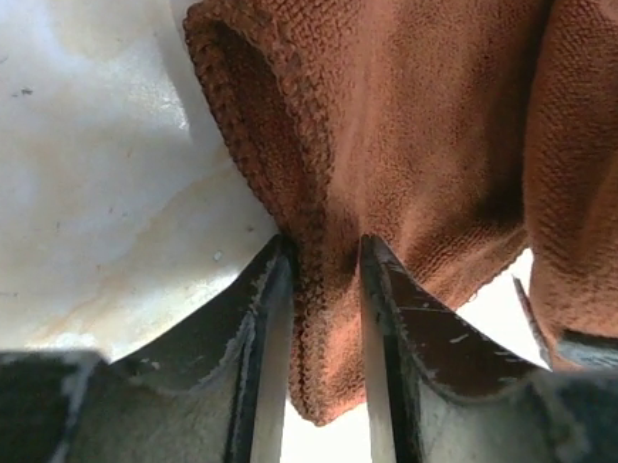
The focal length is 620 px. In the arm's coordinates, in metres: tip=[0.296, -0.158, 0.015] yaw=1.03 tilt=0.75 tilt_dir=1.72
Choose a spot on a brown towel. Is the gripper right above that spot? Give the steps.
Brown towel: pixel (483, 94)
Going straight down, the gripper lands at: (324, 251)
Offset right in the picture ≈ 0.052 m
Offset up in the picture ≈ 0.030 m
Picture right, in the arm's axes = (cos(yaw), sin(yaw)) = (cos(1.03), sin(1.03)) = (0.515, 0.857)
Picture up, in the arm's axes = (-sin(yaw), cos(yaw)) = (-0.857, 0.515)
Move = offset right × picture right + offset up × picture up = 0.052 × (0.515, 0.857) + 0.030 × (-0.857, 0.515) = (0.001, 0.060) m
Goal = tip + move = (0.296, -0.158) + (0.001, 0.060) = (0.297, -0.098) m
Length of the move = √(0.001² + 0.060²) = 0.060 m
Lined up (within 0.02 m)? 0.060 ≥ 0.02, so no
